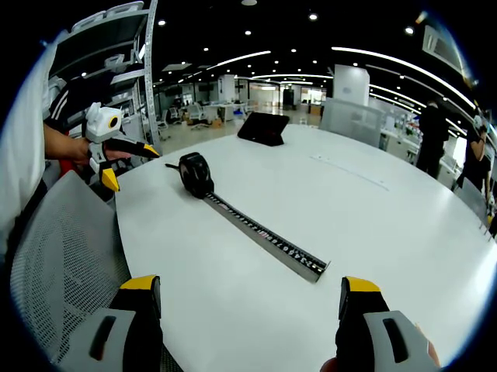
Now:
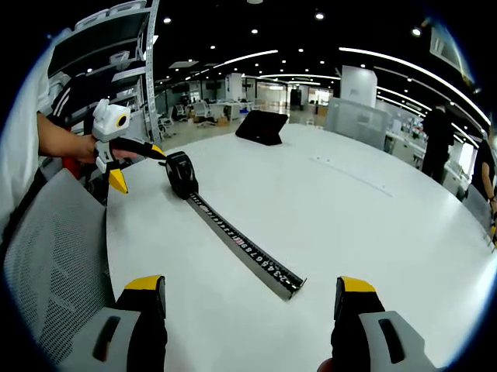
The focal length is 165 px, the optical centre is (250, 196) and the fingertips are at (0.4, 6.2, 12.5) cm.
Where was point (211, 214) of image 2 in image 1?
[232, 211]
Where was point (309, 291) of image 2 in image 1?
[332, 273]
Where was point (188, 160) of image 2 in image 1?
[203, 160]
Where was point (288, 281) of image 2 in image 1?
[314, 266]
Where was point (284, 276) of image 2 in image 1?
[310, 261]
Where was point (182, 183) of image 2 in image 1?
[197, 183]
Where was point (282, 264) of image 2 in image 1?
[306, 251]
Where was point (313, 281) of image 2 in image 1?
[333, 265]
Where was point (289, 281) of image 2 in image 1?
[315, 266]
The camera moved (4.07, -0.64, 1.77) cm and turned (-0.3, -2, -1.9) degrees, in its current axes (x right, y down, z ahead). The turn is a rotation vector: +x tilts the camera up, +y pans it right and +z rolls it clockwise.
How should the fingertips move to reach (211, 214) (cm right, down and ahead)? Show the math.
Same point in image 1: (232, 211)
Lens distortion: small
Without the rotation = (232, 211) rotated by (0.3, 2, 1.9) degrees = (237, 210)
Shift in x = 237 - 211 = 26 px
Pixels from centre = 237 - 250 = -13 px
Depth = (focal length × move right - pixels from centre × move ahead) / shift = (165 × 4.07 - (-13) × 1.77) / 26 = (671.55 - (-23.01)) / 26 = 694.56 / 26 = 26.7 cm
Right of the camera ≈ -6.5 cm
Down from the camera ≈ 2.9 cm
Offset = (right, down, depth) - fingertips = (-6.5, 2.9, 26.7) - (0.4, 6.2, 12.5) = (-6.9, -3.3, 14.2) cm
Between the fingers? no
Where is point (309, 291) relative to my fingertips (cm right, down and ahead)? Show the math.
Same point in image 1: (332, 273)
Lens distortion: too large to triangulate
Estimated depth ≈ 16.3 cm
Right of the camera ≈ 7.0 cm
Down from the camera ≈ 11.3 cm
Offset = (right, down, depth) - fingertips = (7.0, 11.3, 16.3) - (0.4, 6.2, 12.5) = (6.6, 5.1, 3.8) cm
Between the fingers? no
